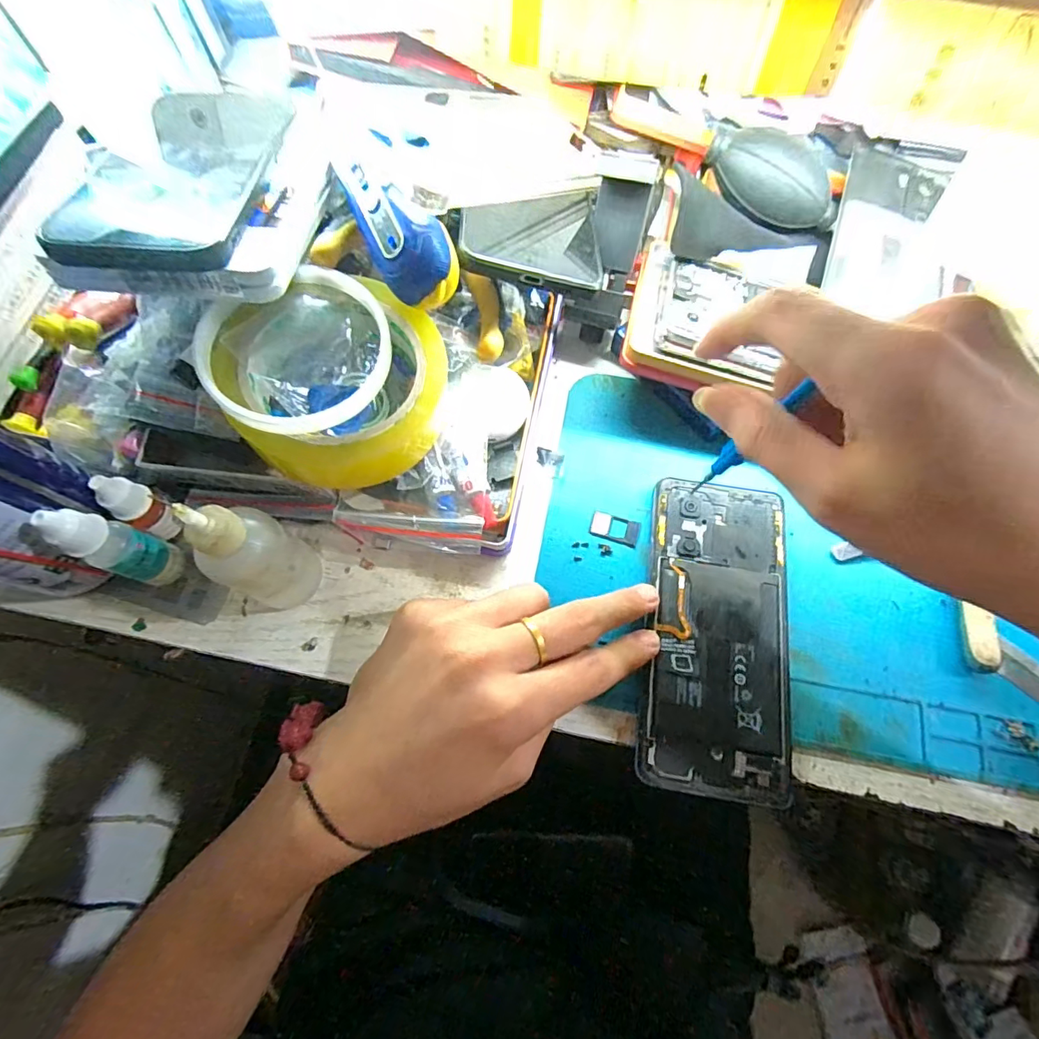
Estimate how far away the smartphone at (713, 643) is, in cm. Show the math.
Opposite edges: (732, 486), (710, 797)
Real span parallel to the image plane ~ 16.1 cm
Span in the image = sqrt((732 - 710)**2 + (797 - 486)**2) = 312 px
Focal length ~ 510 px
Depth = focal length * real span / span in the image = 510 * 16.1 / 312 = 26.3 cm
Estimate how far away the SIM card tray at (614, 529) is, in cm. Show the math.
Opposite edges: (590, 522), (638, 537)
Real span parallel to the image plane ~ 2.8 cm
Span in the image = sqrt((638 - 590)**2 + (537 - 522)**2) = 50 px
Depth = focal length * real span / span in the image = 510 * 2.8 / 50 = 28.6 cm
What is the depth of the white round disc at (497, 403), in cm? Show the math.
Opposite edges: (464, 372), (517, 433)
Real span parallel to the image plane ~ 4.6 cm
Span in the image = sqrt((517 - 464)**2 + (433 - 372)**2) = 81 px
Depth = focal length * real span / span in the image = 510 * 4.6 / 81 = 29.0 cm
